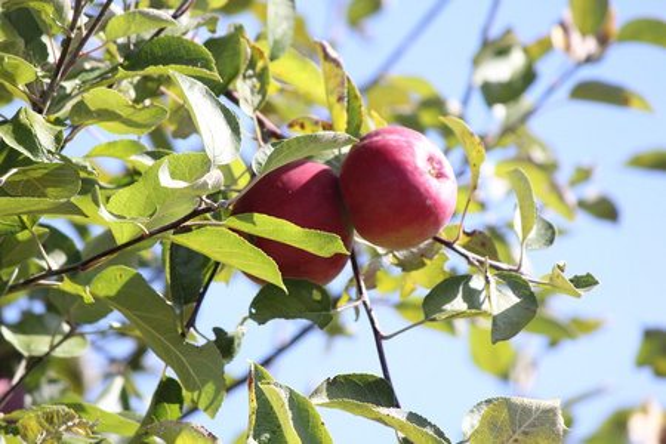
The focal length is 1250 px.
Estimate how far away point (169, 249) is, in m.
0.741
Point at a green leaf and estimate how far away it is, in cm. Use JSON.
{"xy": [165, 335], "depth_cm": 69.8}
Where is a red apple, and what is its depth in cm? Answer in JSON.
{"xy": [397, 188], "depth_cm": 74.6}
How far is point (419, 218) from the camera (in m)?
0.743
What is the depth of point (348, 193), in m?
0.756
